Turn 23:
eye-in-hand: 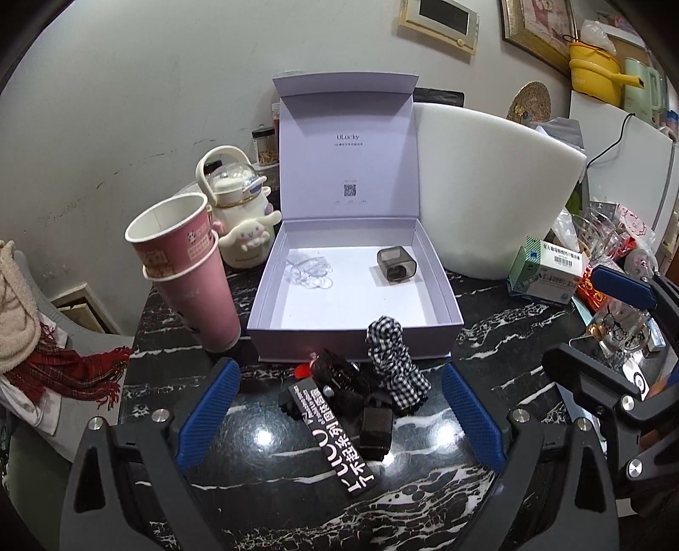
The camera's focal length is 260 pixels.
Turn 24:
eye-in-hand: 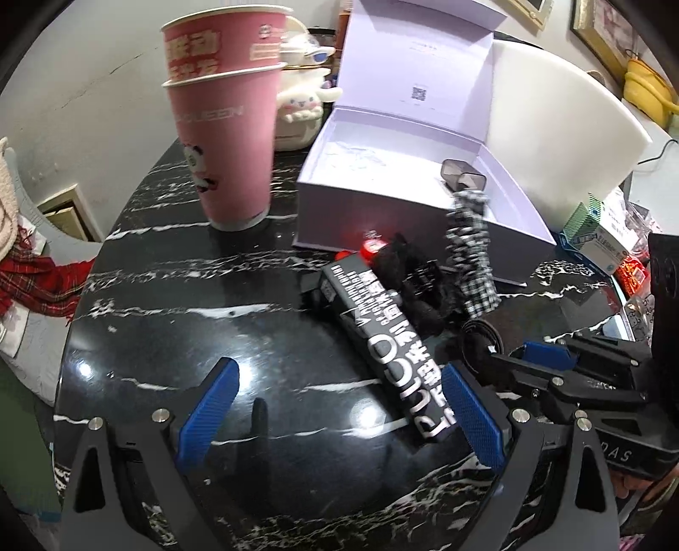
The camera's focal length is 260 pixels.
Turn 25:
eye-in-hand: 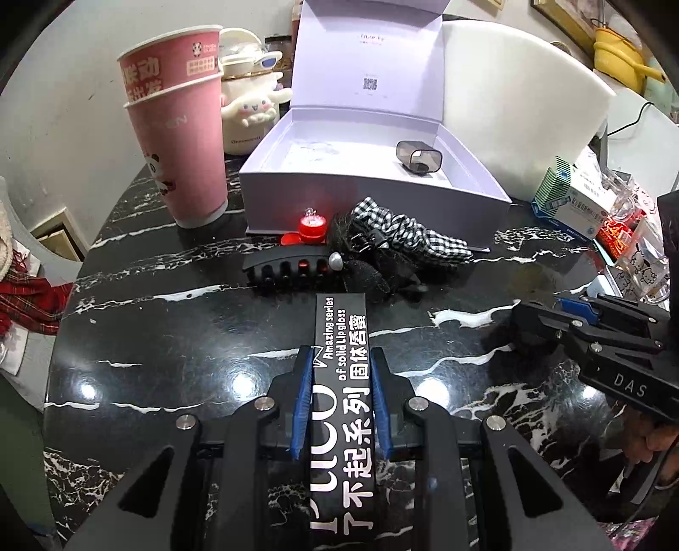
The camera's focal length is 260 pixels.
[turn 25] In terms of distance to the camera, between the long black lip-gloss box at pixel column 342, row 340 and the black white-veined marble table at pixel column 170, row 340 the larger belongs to the black white-veined marble table.
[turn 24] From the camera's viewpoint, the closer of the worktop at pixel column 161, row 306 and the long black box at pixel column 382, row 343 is the long black box.
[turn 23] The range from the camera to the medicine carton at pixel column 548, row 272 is 29.0 centimetres.
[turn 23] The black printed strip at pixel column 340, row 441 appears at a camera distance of 19.2 centimetres.
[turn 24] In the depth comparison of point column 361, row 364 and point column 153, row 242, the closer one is point column 361, row 364.
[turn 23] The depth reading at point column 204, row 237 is 20.7 centimetres.
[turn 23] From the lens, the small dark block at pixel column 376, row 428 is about 18.8 centimetres away.
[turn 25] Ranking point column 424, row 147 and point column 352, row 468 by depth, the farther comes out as point column 424, row 147.
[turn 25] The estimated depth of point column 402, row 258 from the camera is 15.8 centimetres.
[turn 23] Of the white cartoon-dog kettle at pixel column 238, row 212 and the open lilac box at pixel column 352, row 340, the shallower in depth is the open lilac box.
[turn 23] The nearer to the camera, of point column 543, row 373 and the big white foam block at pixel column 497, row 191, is point column 543, row 373.
